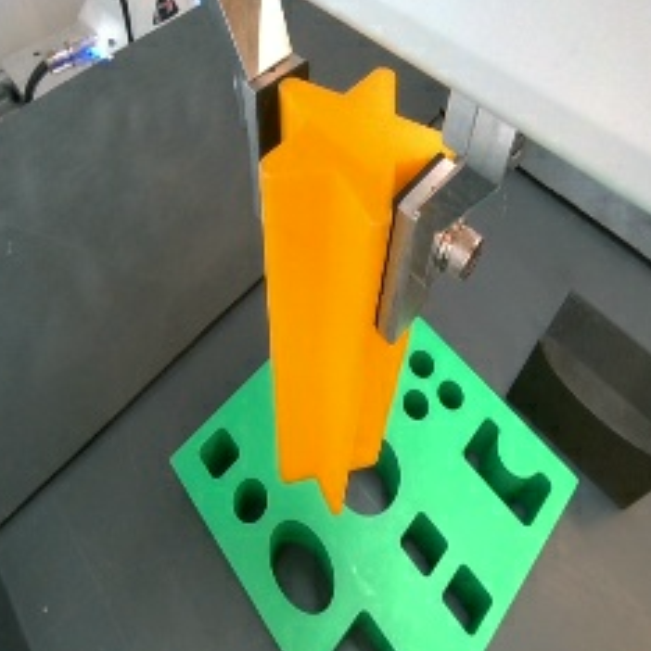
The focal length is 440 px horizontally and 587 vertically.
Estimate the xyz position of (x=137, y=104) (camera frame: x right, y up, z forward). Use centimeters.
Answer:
(-17.2, 15.2, 39.2)

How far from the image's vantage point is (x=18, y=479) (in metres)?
0.351

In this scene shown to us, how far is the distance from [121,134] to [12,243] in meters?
0.114

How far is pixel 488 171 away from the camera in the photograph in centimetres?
9.9

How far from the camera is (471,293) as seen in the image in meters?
0.486

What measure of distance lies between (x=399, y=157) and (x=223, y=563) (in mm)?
309

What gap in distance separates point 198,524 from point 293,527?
9.0 centimetres

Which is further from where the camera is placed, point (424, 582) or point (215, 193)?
point (215, 193)

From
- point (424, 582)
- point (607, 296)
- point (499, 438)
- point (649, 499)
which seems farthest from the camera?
point (607, 296)

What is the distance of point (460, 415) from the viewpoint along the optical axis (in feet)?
1.187

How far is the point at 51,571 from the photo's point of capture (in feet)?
1.111

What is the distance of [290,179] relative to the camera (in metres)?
0.118

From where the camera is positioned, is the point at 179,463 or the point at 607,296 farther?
the point at 607,296

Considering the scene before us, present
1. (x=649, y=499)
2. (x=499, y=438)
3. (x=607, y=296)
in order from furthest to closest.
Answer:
(x=607, y=296) → (x=649, y=499) → (x=499, y=438)

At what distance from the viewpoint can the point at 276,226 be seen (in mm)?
127

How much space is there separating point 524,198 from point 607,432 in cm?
27.3

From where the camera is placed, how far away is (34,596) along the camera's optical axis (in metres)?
0.330

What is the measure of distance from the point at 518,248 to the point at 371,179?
460 mm

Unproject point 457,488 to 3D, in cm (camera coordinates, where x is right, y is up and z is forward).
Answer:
(10.1, -9.3, 33.4)

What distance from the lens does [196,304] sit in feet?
1.424

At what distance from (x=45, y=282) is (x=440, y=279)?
391mm

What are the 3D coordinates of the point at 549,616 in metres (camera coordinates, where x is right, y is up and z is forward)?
(0.176, -0.171, 0.343)

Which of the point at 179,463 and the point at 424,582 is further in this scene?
the point at 179,463
